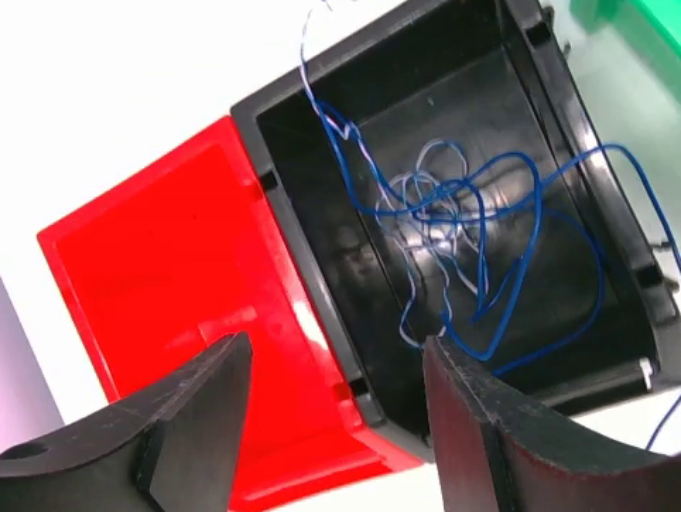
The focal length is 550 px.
Where along the depth axis is point (341, 184), counting from the camera?
[a] 10.7 inches
[b] 4.6 inches
[c] 3.0 inches
[d] 7.0 inches
a
Where along the depth axis is point (548, 106), counting from the camera?
[a] 5.2 inches
[b] 10.8 inches
[c] 7.5 inches
c
Where along the depth axis is point (540, 67), counting from the camera?
[a] 7.4 inches
[b] 28.2 inches
[c] 11.5 inches
[d] 18.1 inches
a
Where along the depth axis is point (322, 112), counting from the camera?
[a] 4.3 inches
[b] 19.8 inches
[c] 9.2 inches
c
Where along the depth axis is point (454, 146), counting from the camera?
[a] 23.1 inches
[b] 10.7 inches
[c] 5.0 inches
b
